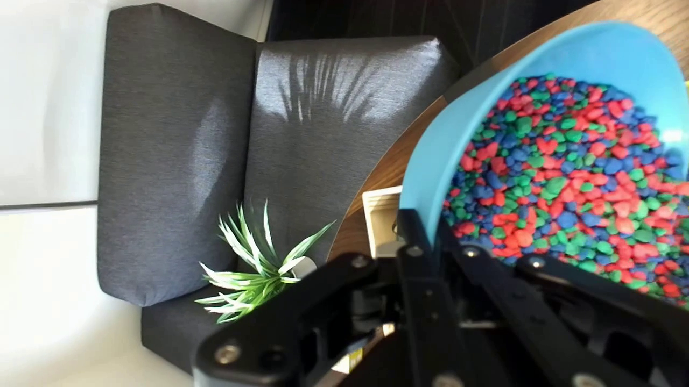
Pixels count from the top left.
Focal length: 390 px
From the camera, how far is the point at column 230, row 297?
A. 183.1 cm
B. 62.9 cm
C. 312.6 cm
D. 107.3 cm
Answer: D. 107.3 cm
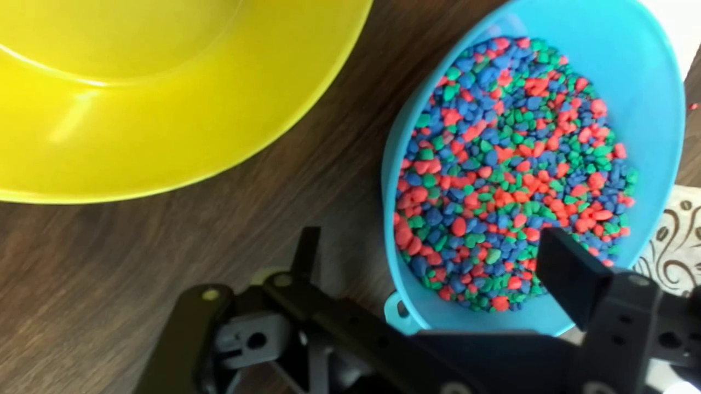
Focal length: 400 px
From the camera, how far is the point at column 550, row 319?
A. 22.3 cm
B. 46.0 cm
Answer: A. 22.3 cm
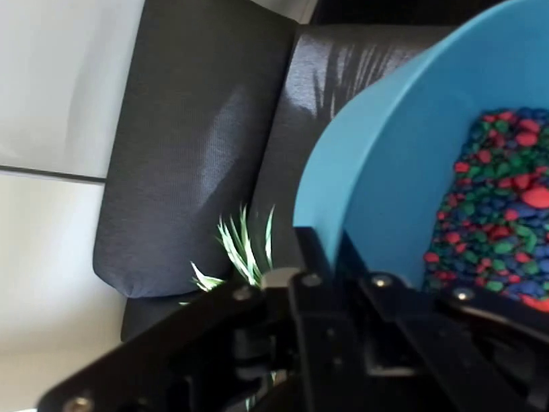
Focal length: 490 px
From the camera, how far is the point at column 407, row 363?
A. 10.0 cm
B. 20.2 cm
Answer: A. 10.0 cm
